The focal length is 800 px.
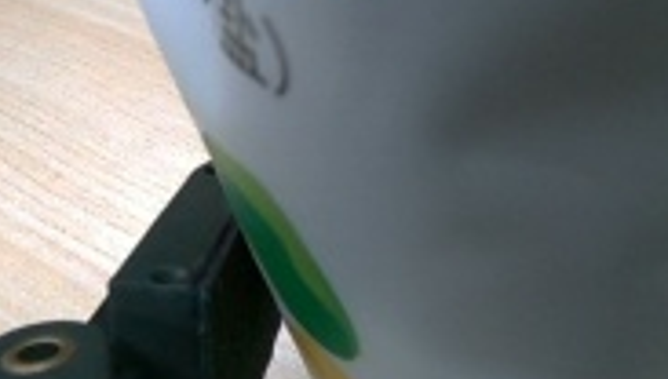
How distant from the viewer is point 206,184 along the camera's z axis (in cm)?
9.5

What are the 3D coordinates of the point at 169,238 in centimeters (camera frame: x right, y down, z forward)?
(-1.6, 0.5, 8.2)

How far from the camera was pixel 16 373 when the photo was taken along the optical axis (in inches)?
2.72

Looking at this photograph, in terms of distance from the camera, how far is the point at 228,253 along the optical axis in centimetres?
8.1

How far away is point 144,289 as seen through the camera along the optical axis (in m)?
0.075

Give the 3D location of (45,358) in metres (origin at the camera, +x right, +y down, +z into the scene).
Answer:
(-0.025, 0.015, 0.073)

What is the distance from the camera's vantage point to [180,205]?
0.089m

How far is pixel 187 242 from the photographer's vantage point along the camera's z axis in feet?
0.268

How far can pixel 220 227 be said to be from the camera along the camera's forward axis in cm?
8.4

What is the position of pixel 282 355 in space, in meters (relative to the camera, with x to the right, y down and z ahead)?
(-0.008, 0.027, 0.133)

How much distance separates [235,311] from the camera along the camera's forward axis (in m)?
0.083

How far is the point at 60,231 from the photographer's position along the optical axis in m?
0.156
